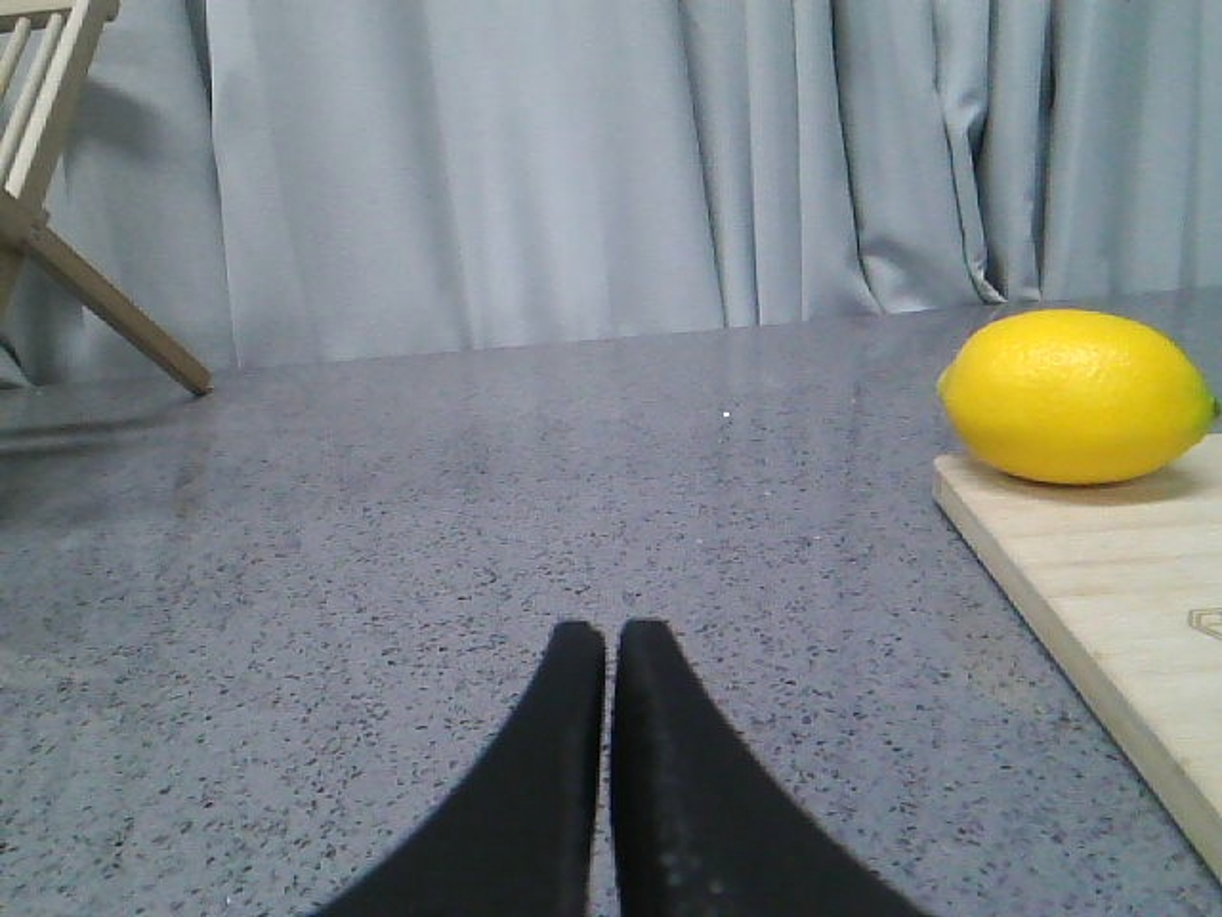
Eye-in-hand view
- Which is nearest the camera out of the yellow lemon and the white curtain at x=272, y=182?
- the yellow lemon
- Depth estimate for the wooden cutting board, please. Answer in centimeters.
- 28.8 centimetres
